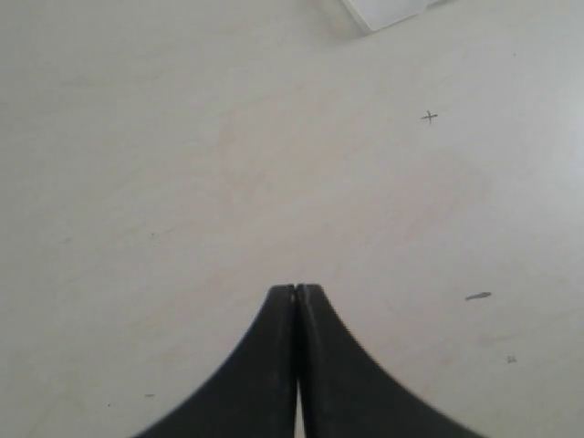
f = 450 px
- 3D distance between the bench near 183,182 and the tiny pen cross near 429,115: 15.1 cm
- nearer the camera, the point at 490,421 or the tiny pen cross near 429,115: The point at 490,421
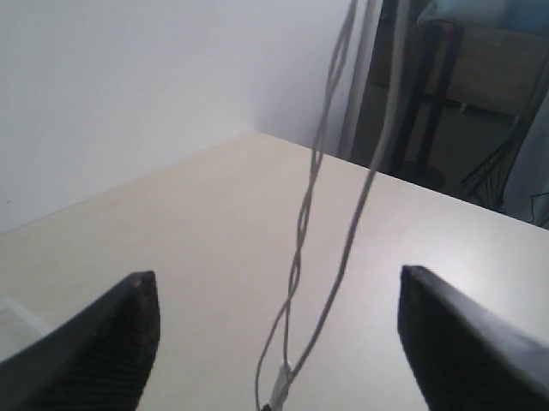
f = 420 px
- 3D distance between the point at 200,390 and the point at 166,82: 48.5 cm
- nearer the camera, the point at 200,390 or the point at 341,26: The point at 200,390
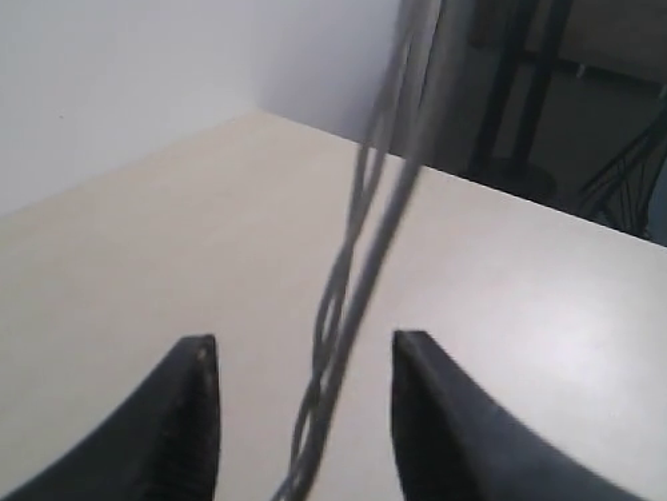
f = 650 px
- 3D distance between the point at 462,103 and the point at 567,104: 73.2 cm
- nearer the camera, the point at 567,104 or the point at 630,230: The point at 630,230
